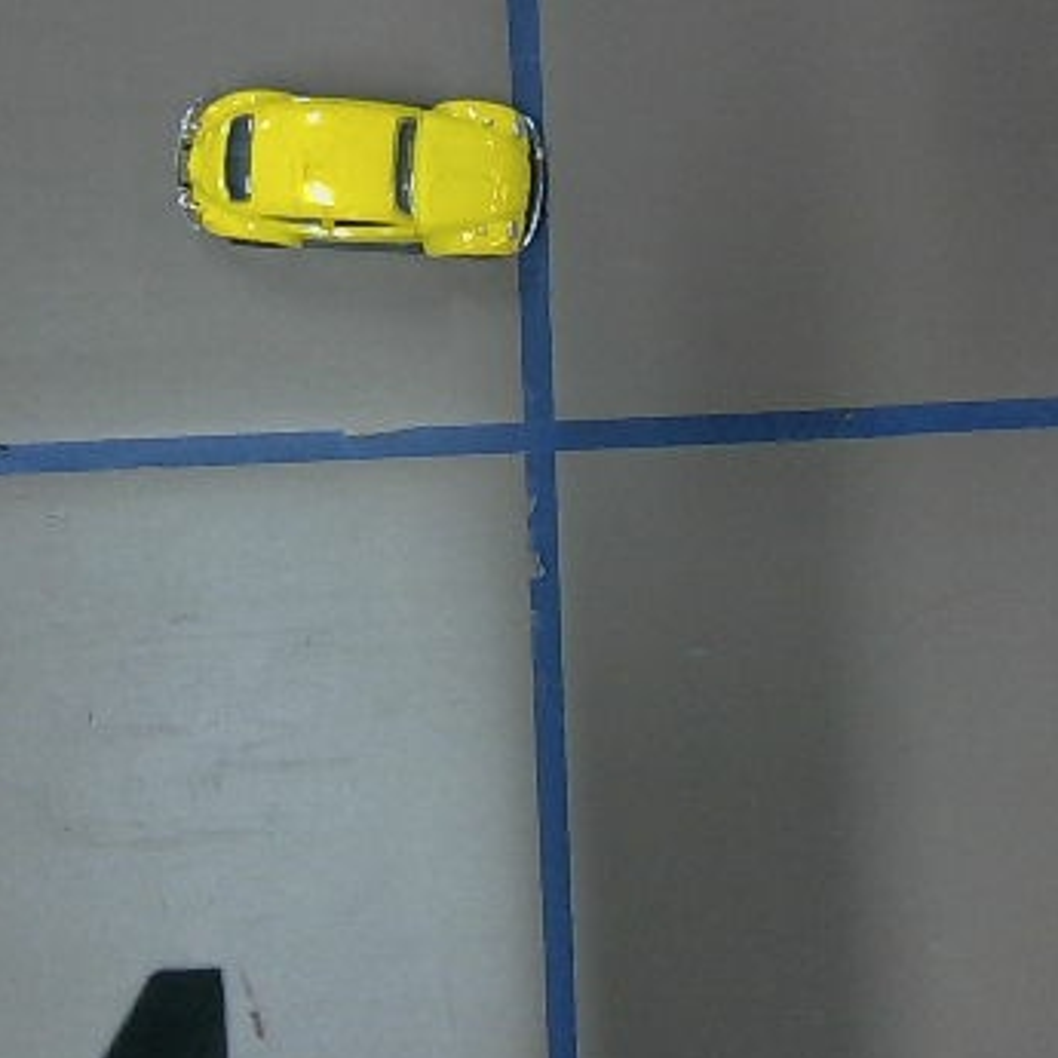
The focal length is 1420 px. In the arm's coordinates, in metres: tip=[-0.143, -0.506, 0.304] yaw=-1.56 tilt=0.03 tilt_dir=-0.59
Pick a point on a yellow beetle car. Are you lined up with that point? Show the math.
Yellow beetle car: pixel (274, 167)
Going straight down, the gripper lands at: (563, 588)
Gap right in the image ~ -0.087 m
Gap up in the image ~ 0.133 m
Image right, in the arm's axes = (cos(yaw), sin(yaw)) = (cos(-1.56), sin(-1.56)) = (0.011, -1.000)
Image up, in the arm's axes = (-sin(yaw), cos(yaw)) = (1.000, 0.011)
Move = gap right * image right + gap up * image up = -0.087 * (0.011, -1.000) + 0.133 * (1.000, 0.011) = (0.132, 0.088) m
Goal = tip + move = (-0.143, -0.506) + (0.132, 0.088) = (-0.011, -0.418) m
Length of the move = sqrt(0.132**2 + 0.088**2) = 0.159 m
Lined up (within 0.02 m)? 0.159 >= 0.02, so no
